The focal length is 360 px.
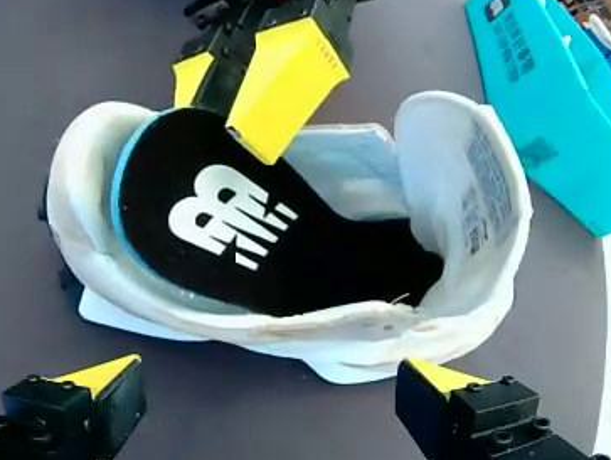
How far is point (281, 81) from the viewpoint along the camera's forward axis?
0.10 m

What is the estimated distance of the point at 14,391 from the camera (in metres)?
0.06

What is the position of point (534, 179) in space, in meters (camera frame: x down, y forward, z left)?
(-0.063, 0.378, -0.290)

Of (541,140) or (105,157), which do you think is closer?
(105,157)

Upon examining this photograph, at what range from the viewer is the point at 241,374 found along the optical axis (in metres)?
0.19

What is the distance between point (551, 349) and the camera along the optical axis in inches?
12.28

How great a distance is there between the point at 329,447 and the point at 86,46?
34.5 centimetres

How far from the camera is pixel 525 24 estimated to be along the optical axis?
1.105 ft

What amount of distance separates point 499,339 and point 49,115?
409 mm

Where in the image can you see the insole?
(216, 224)

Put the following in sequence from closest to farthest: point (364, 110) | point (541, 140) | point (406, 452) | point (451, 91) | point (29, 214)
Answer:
point (29, 214) < point (406, 452) < point (364, 110) < point (541, 140) < point (451, 91)

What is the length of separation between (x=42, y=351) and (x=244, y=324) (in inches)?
5.39

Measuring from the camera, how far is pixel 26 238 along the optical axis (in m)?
0.16

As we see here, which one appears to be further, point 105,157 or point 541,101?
point 541,101

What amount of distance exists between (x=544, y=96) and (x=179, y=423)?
1.427ft

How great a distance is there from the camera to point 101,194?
0.310 feet

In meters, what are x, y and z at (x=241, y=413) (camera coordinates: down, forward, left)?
(0.107, 0.185, 0.036)

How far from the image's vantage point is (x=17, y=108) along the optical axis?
0.595 ft
